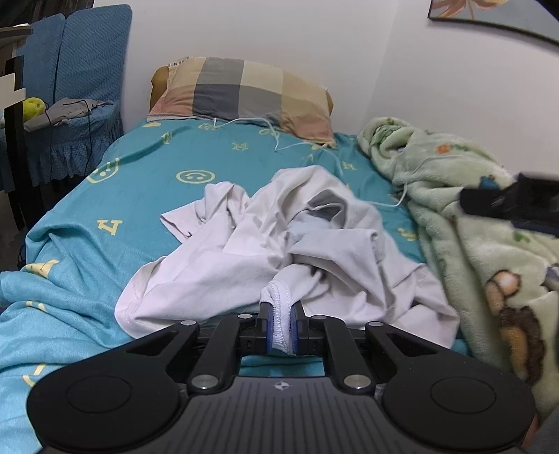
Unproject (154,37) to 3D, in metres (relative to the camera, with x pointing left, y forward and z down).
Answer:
(0.586, 0.802, -0.951)

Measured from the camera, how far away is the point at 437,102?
834 mm

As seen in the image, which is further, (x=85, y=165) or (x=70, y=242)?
(x=85, y=165)

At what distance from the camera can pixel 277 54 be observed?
1.003m

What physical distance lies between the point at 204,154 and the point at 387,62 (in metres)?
1.201

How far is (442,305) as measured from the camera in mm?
260

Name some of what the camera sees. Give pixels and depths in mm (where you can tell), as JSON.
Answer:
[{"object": "crumpled white shirt", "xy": [279, 240]}, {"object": "checked pillow", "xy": [244, 94], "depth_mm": 862}]

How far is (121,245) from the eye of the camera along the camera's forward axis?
26.9 cm

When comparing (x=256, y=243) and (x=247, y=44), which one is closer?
(x=256, y=243)

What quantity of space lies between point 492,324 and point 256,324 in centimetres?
35.2

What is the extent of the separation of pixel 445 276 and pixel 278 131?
2.431 ft

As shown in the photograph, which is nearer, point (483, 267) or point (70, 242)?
point (70, 242)

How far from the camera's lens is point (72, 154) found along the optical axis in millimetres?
674

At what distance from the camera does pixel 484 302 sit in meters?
0.286

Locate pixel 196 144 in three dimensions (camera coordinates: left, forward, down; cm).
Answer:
(21.5, 59.3, -24.9)

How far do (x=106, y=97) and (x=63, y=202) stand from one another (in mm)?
926

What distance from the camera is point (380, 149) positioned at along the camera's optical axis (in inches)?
30.92

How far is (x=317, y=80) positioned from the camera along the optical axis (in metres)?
1.129
